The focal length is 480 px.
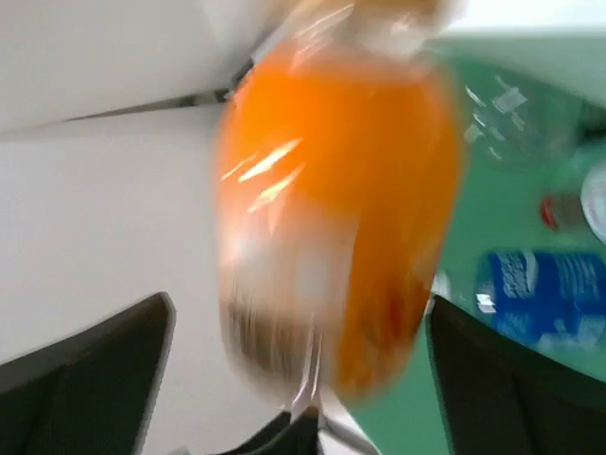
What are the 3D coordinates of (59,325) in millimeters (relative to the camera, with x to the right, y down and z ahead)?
(-427, 171, 840)

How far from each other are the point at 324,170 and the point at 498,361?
5.4 cm

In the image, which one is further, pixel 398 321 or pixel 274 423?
pixel 274 423

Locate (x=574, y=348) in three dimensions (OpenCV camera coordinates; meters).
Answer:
(0.161, 0.072, 0.273)

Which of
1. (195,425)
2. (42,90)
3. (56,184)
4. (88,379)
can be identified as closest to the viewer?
(88,379)

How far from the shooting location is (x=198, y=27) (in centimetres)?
68.0

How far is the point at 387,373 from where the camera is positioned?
0.120 meters

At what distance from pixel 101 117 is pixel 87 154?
0.074 meters

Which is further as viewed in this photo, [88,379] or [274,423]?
[274,423]

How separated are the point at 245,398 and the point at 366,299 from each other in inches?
37.24

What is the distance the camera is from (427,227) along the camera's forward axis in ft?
0.377

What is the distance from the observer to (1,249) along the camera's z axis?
2.660 feet

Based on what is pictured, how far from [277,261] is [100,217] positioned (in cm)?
85.2

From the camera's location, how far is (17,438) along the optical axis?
76 millimetres

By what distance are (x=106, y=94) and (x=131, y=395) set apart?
81.0 cm

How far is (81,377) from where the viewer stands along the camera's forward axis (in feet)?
0.312

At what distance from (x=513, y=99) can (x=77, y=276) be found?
2.619 feet

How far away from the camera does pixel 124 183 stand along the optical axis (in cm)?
90.8

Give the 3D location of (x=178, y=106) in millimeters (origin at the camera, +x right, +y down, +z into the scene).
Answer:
(-246, -239, 965)

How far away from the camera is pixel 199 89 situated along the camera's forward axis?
3.097ft

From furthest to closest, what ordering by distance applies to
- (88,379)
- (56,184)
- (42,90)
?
(56,184), (42,90), (88,379)

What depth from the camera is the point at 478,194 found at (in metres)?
0.334

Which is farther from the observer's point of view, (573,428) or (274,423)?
(274,423)
